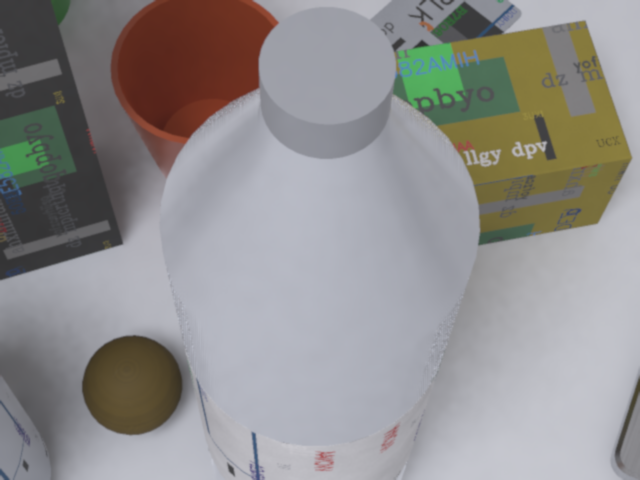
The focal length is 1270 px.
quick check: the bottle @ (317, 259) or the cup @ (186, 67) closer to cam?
the bottle
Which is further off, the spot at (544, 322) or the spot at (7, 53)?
the spot at (544, 322)
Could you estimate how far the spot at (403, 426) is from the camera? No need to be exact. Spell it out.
four hundred twenty-four millimetres
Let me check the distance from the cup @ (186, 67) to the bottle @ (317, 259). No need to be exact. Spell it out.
three hundred fourteen millimetres
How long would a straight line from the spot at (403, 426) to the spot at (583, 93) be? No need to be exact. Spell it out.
two hundred three millimetres
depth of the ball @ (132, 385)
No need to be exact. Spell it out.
five hundred twenty-seven millimetres
